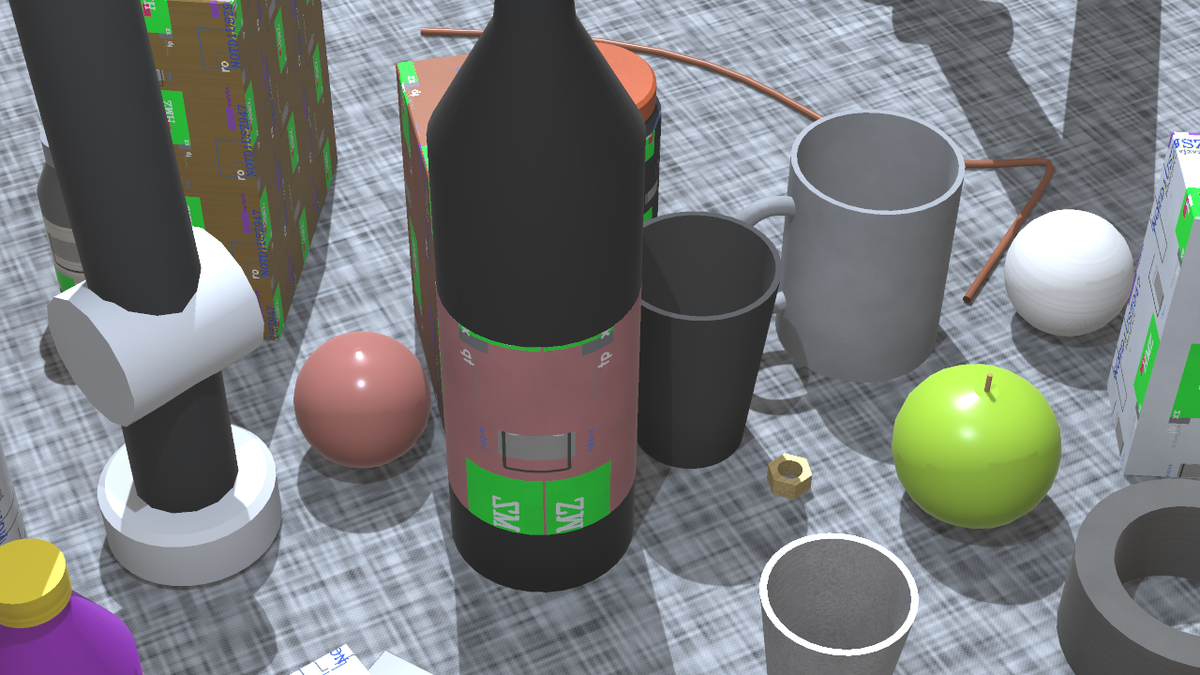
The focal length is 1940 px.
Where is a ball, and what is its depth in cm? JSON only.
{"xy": [362, 399], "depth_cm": 91.4}
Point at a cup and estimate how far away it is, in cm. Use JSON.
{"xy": [701, 352], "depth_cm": 89.5}
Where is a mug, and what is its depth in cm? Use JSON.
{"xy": [860, 258], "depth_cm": 95.2}
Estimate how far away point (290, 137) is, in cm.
101.8
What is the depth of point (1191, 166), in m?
0.88
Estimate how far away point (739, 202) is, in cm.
111.7
